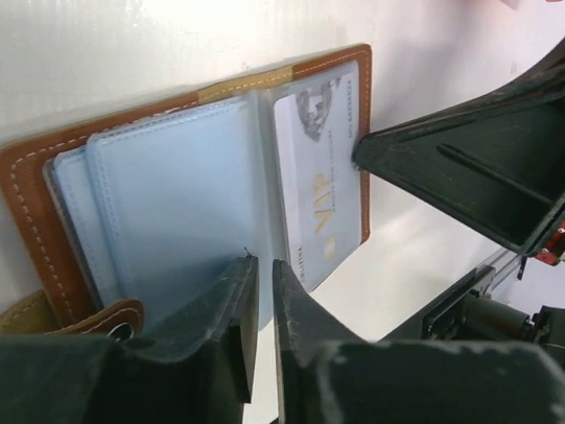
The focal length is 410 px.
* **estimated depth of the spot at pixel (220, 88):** 127 mm
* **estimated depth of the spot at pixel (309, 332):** 80 mm
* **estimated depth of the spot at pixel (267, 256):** 163 mm
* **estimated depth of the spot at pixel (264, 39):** 141 mm
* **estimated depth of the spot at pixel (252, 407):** 200 mm
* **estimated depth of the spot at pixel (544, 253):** 170 mm
